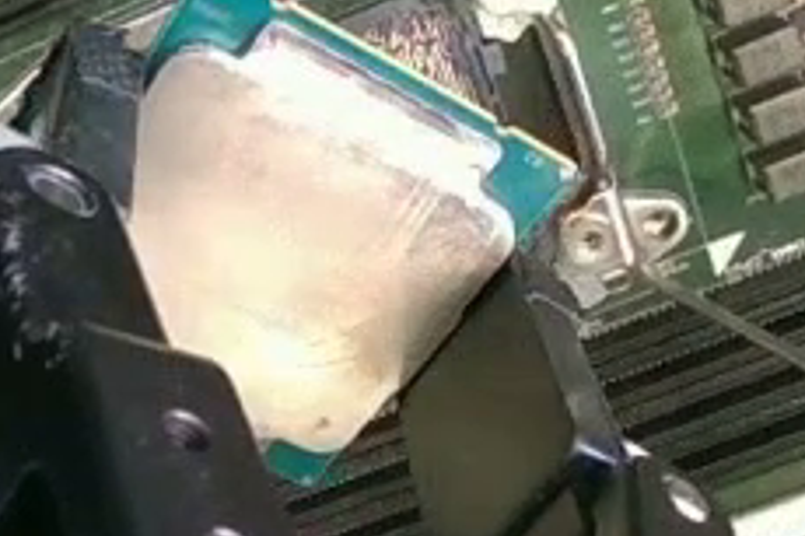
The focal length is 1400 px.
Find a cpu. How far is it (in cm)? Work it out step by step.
Pixel: (320, 215)
Opposite edges: (149, 55), (444, 334)
Span in pixels = sqrt((444 - 149)^2 + (334 - 55)^2) = 406 px
Actual span: about 4.4 cm
Distance = focal length * actual span / span in pixels = 1400 * 4.4 / 406 = 15.2 cm
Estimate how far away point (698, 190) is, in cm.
22.6
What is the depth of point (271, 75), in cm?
13.5
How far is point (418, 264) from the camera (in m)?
0.15
